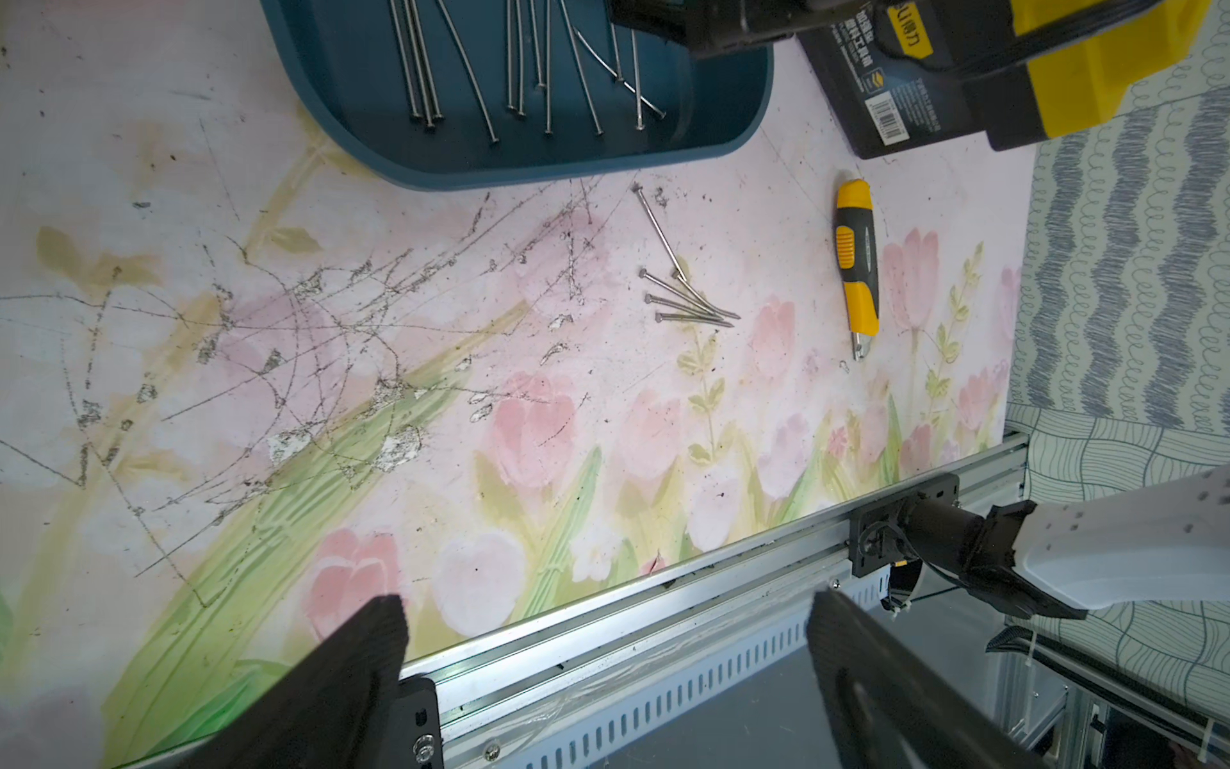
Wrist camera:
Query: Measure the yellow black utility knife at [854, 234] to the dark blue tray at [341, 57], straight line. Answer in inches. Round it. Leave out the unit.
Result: 15
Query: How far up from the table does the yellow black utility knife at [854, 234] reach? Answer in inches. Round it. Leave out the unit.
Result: 1
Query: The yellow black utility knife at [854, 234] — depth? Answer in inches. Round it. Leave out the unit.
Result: 15
